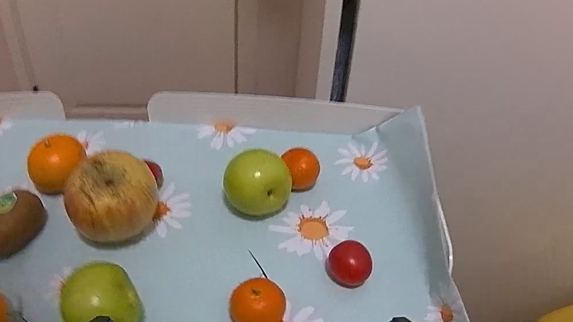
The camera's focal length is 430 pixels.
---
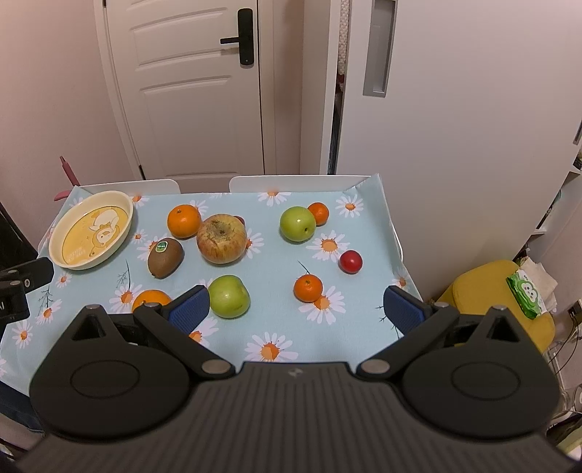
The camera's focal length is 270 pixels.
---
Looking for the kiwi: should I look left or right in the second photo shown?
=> Left
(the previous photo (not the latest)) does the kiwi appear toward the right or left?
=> Left
